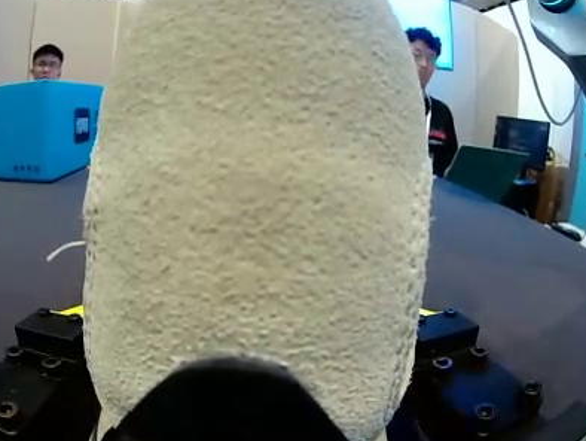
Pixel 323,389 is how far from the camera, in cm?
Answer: about 4.8 cm
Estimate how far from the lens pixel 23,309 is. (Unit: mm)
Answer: about 115 mm
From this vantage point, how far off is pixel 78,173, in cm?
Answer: about 39.0 cm
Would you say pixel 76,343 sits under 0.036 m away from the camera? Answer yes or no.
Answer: no
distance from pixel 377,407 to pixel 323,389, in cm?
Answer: about 1.3 cm
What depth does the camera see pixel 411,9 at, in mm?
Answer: about 1449 mm
